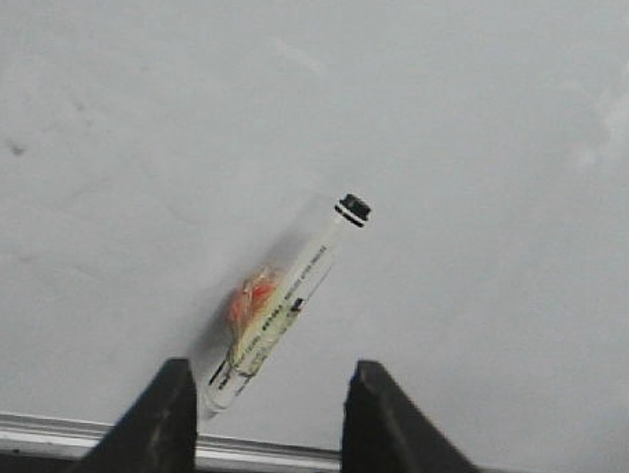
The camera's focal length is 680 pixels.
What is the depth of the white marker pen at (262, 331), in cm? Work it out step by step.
Physical span ≈ 11.8 cm
Endpoints: (208, 406), (360, 199)
Span in pixels = √((360 - 208)² + (406 - 199)²) = 257 px
Distance = focal length · physical span / span in pixels = 680 · 11.8 / 257 = 31.2 cm
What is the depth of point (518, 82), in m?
0.31
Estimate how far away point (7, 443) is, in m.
0.31
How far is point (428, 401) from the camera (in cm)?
40.1
